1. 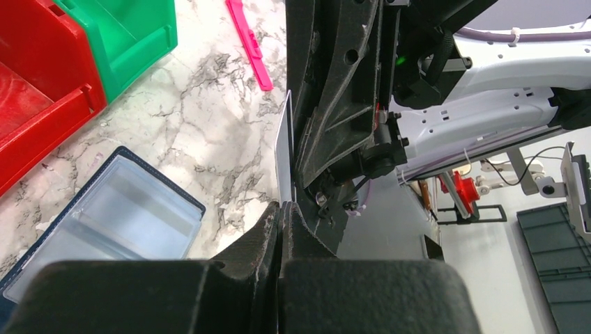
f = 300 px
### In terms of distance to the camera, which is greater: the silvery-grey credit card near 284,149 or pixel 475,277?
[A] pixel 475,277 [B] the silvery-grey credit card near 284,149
[A] pixel 475,277

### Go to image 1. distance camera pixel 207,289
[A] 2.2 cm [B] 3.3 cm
[B] 3.3 cm

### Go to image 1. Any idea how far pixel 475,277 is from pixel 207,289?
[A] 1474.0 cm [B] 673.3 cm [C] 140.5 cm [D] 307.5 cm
[D] 307.5 cm

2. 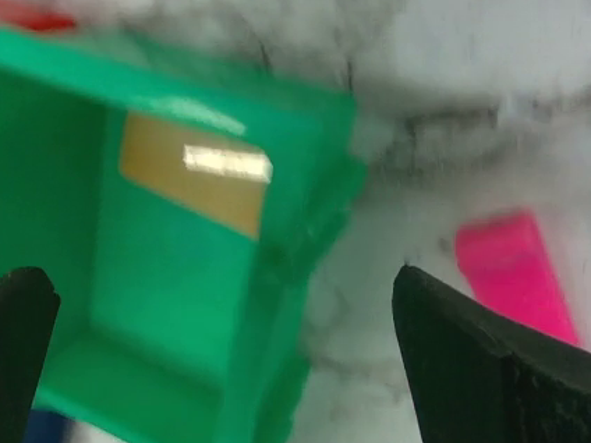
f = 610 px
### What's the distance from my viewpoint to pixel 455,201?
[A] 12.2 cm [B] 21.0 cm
[B] 21.0 cm

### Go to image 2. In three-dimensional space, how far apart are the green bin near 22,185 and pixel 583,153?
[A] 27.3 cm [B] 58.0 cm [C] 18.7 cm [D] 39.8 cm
[C] 18.7 cm

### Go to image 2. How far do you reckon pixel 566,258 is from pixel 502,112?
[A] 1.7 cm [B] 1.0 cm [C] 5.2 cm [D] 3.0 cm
[C] 5.2 cm

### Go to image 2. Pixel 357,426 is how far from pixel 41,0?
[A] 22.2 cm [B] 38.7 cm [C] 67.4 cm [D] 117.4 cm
[A] 22.2 cm

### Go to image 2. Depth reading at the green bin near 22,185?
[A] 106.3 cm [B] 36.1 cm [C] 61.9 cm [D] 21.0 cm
[D] 21.0 cm

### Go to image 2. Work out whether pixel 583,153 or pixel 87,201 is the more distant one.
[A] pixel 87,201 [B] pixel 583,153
[A] pixel 87,201

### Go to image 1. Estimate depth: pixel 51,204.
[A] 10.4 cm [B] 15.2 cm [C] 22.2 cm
[C] 22.2 cm

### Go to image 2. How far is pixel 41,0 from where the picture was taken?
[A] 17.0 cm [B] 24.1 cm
[B] 24.1 cm

